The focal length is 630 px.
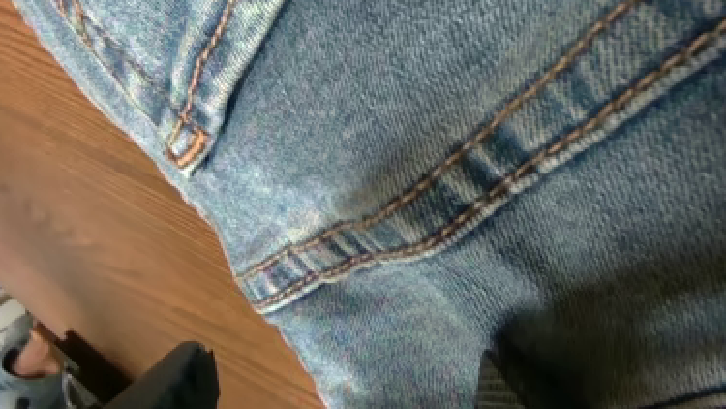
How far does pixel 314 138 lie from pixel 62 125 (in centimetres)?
25.7

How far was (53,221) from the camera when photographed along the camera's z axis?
42.3 centimetres

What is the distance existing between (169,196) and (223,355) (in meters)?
0.115

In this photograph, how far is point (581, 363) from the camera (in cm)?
8.7

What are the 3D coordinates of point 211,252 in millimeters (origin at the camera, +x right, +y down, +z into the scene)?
(-66, 21, 276)

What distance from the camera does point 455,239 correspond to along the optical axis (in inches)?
3.41

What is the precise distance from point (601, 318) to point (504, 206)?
19 mm

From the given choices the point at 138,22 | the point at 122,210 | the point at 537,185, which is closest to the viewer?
the point at 537,185

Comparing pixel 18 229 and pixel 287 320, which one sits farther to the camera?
pixel 18 229

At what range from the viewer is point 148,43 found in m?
0.101

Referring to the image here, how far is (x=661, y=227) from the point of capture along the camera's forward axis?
68 millimetres

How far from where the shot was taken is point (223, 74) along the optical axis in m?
0.095

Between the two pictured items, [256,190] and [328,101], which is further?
[256,190]

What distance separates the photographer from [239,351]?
0.327 meters

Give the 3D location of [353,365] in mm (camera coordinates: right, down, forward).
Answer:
(-2, 30, 123)

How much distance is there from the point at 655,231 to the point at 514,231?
0.017 meters

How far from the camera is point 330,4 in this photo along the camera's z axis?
80mm

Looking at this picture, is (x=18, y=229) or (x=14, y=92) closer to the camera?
(x=14, y=92)

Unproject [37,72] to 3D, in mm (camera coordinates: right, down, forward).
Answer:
(-154, -62, 287)

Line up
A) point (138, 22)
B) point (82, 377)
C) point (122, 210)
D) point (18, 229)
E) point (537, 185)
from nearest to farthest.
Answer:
1. point (537, 185)
2. point (138, 22)
3. point (122, 210)
4. point (18, 229)
5. point (82, 377)

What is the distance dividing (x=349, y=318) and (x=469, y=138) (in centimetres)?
5.1

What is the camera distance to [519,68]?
0.224ft

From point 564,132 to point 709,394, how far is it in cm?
3.5
